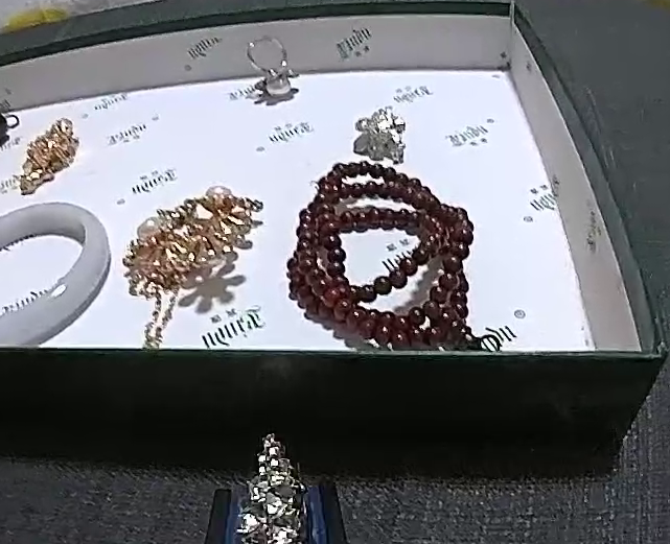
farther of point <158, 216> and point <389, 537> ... point <158, 216>
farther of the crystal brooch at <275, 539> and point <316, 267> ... point <316, 267>
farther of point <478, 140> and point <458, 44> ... point <458, 44>
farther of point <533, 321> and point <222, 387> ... point <533, 321>
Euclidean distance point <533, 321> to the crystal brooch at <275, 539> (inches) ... 3.8
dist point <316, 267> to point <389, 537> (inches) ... 3.1
